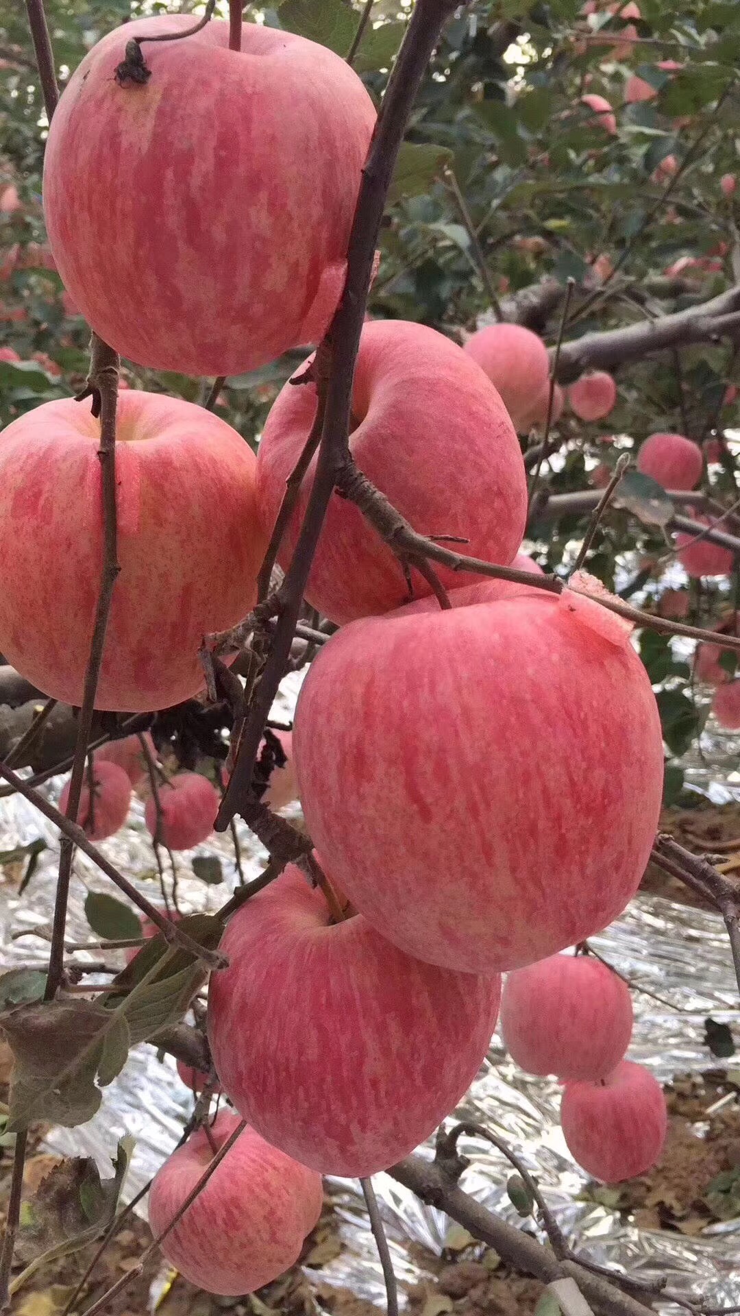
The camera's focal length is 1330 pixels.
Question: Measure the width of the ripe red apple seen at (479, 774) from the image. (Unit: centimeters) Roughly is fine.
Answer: About 8 cm

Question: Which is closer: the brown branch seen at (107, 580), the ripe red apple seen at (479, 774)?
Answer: The ripe red apple

